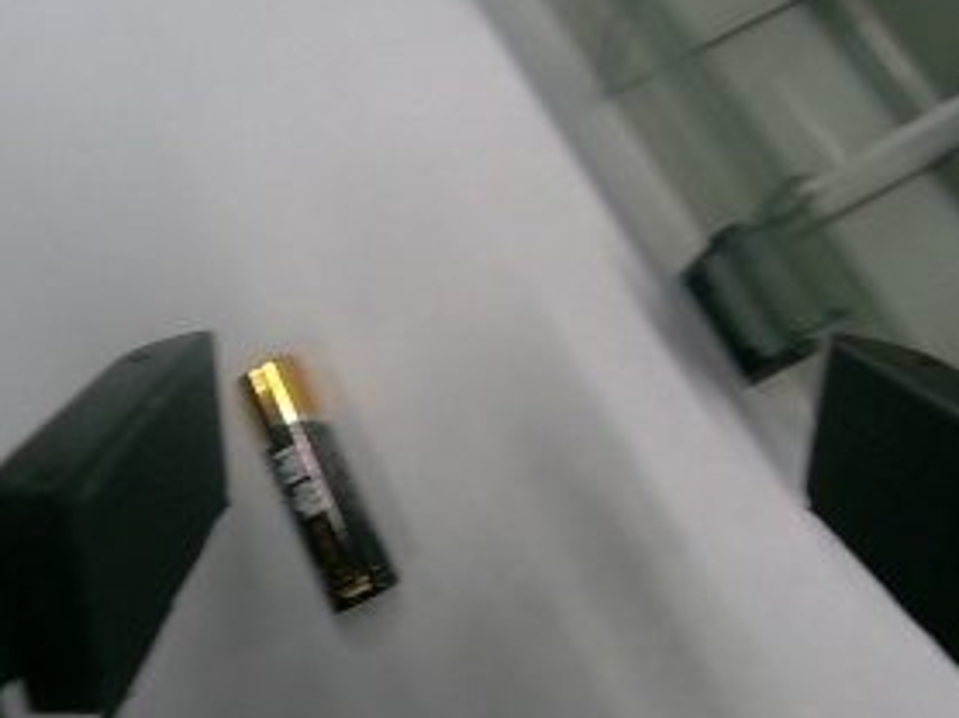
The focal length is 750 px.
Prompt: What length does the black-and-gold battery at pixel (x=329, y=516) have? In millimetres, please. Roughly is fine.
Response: 50 mm

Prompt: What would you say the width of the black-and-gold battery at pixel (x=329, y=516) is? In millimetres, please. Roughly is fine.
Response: 13 mm

